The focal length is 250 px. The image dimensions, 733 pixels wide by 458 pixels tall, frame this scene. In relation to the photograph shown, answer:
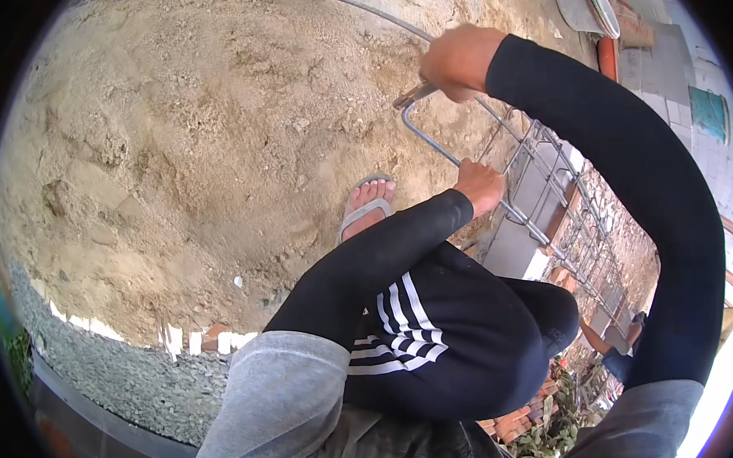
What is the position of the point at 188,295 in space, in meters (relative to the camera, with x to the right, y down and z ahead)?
(-0.385, 0.136, 0.427)

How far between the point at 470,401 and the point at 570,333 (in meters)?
0.267

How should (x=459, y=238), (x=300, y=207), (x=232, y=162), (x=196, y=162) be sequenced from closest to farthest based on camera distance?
1. (x=196, y=162)
2. (x=232, y=162)
3. (x=300, y=207)
4. (x=459, y=238)

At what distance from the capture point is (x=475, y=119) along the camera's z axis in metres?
0.638

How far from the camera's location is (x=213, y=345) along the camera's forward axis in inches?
19.77

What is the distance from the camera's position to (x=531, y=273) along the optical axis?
0.637m

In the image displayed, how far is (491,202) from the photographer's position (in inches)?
14.33

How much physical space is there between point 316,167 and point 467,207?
32.0 centimetres

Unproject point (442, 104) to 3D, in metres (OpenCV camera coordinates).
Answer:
(0.199, -0.331, 0.586)

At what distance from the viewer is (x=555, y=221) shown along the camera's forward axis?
1.905 ft

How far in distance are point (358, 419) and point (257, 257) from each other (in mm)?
419

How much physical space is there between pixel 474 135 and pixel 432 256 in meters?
0.490

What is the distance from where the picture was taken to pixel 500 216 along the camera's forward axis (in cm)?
78.3

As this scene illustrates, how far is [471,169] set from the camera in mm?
402

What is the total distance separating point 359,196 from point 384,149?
13.2 cm

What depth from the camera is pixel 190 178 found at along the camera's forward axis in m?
0.336

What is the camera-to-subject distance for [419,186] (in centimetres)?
65.4

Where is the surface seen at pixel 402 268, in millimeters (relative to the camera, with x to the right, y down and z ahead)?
(44, 49, 311)

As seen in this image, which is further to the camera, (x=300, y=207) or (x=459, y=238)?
(x=459, y=238)

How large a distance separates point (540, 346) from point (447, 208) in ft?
0.712

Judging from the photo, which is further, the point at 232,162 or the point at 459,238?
the point at 459,238

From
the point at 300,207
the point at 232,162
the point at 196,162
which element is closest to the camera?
the point at 196,162
